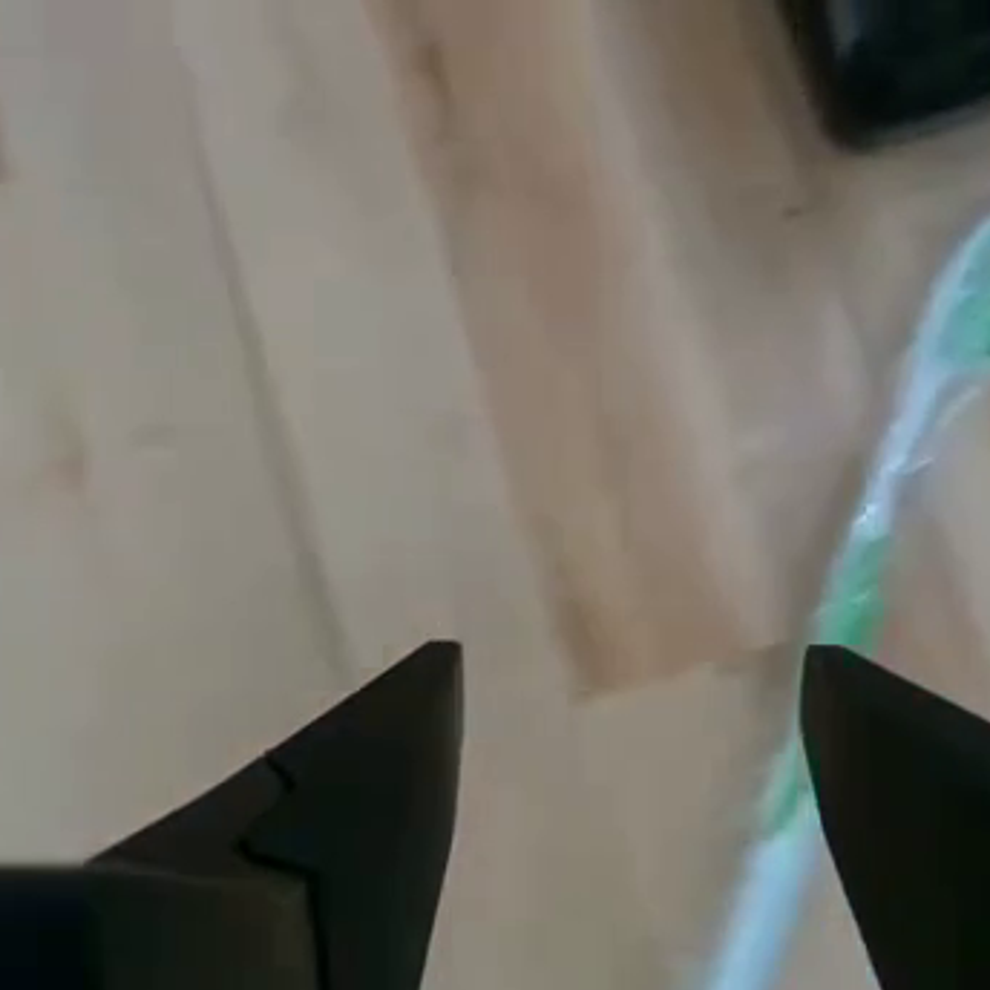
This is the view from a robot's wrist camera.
How much should the end effector move right or left, up or down, and forward or back to get to the plastic-wrapped toothbrush located at <962, 346>? I need it in centimeters.
Answer:
7.3 centimetres to the right, 2.3 centimetres up and 9.1 centimetres forward
